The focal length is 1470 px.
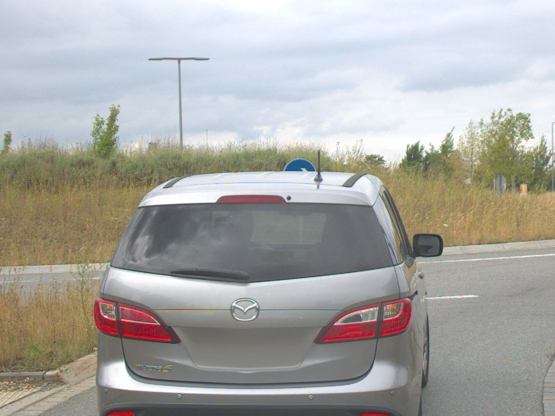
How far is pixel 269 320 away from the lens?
7367mm

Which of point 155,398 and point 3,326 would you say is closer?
point 155,398

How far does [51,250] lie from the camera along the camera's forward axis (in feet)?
79.4

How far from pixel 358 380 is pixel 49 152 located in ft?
80.3

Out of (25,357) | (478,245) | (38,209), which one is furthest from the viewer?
(38,209)

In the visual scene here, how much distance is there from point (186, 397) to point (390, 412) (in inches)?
40.0

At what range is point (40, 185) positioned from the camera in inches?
1175

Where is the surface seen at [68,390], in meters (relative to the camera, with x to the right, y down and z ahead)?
(-1.55, 1.35, 10.92)

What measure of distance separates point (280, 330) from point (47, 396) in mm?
3747

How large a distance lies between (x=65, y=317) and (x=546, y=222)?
15938 mm

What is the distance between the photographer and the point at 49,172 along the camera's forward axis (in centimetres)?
3016

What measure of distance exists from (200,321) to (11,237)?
1926cm

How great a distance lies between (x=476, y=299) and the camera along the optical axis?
56.0 ft

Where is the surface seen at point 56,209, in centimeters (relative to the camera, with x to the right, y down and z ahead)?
(-413, 2, 2749)

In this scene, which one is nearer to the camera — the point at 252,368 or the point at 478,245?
the point at 252,368

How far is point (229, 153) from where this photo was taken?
1255 inches

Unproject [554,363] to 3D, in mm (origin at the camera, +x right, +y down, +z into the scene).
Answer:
(2298, 1278, 12128)

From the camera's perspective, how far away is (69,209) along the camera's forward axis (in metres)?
27.4

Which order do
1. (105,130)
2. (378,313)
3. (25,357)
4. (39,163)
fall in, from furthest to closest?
1. (105,130)
2. (39,163)
3. (25,357)
4. (378,313)

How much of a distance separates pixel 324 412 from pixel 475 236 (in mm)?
19039

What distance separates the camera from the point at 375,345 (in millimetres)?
7135

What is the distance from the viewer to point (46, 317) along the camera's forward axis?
13509 mm

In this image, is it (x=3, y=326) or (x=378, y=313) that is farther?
(x=3, y=326)
